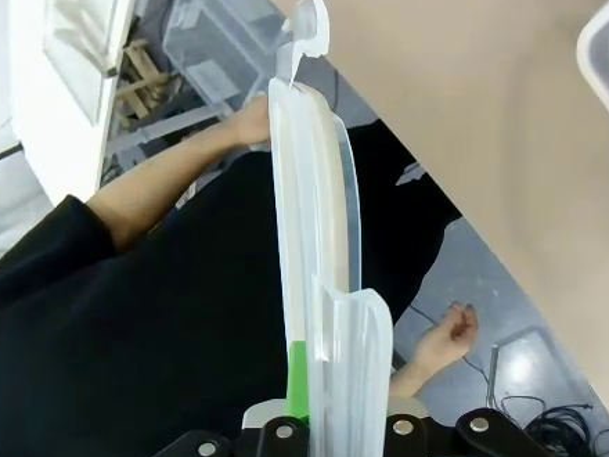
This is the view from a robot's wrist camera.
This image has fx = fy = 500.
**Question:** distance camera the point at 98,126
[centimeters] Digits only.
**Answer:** 107.3

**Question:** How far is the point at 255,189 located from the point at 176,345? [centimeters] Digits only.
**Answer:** 24.4

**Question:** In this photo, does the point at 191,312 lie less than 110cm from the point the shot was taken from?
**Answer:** Yes.

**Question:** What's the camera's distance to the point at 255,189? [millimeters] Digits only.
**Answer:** 680

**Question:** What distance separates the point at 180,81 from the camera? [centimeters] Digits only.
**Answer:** 219.5

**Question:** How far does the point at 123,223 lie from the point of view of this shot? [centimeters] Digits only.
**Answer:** 68.9

